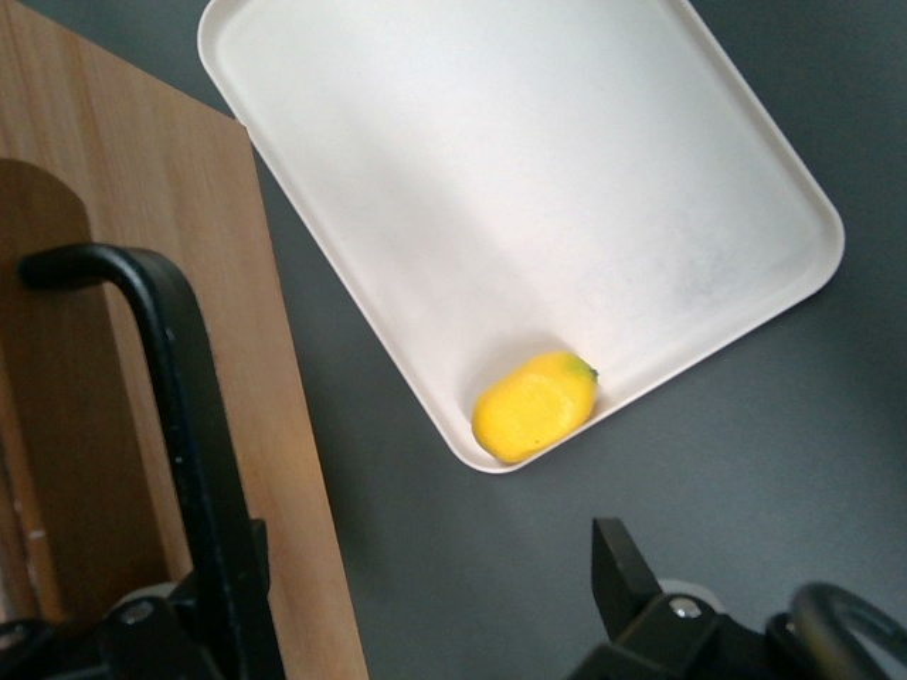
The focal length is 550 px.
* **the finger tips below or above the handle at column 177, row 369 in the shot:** Below
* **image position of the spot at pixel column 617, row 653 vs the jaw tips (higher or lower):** Lower
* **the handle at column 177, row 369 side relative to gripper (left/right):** Left
